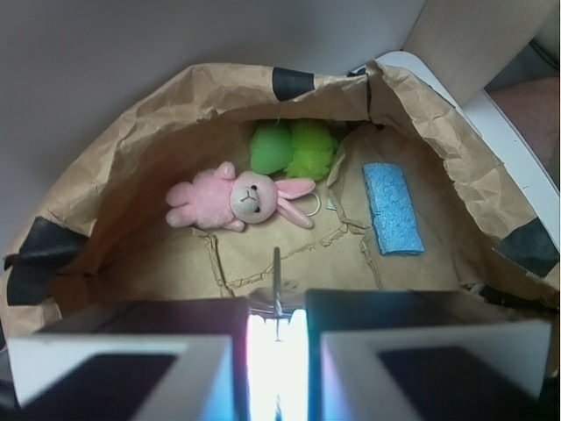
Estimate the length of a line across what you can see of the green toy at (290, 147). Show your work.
Real size ≈ 6.2 cm
Edges: (251, 144), (334, 152)
Size in the image = √((334 − 251)² + (152 − 144)²) = 83 px
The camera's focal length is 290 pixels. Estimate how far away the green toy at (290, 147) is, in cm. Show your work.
Distance from the camera = focal length × real size ÷ size in the image = 290 × 6.2 ÷ 83 = 21.7 cm
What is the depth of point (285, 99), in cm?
13.5
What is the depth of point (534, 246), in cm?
11.0
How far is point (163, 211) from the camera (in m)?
0.224
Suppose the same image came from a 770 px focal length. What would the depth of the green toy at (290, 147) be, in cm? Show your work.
Distance from the camera = focal length × real size ÷ size in the image = 770 × 6.2 ÷ 83 = 57.5 cm
